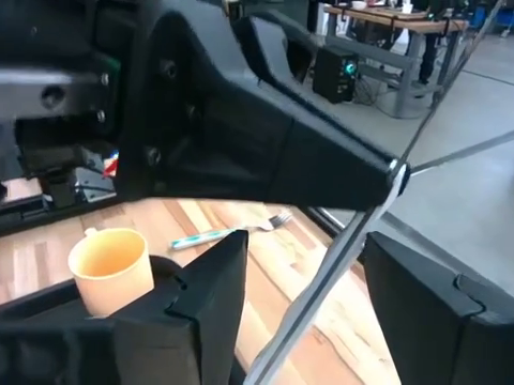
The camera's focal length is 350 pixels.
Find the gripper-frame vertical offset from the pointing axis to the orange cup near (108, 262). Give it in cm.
Down 18.6 cm.
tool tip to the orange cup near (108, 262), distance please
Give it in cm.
41.1 cm.
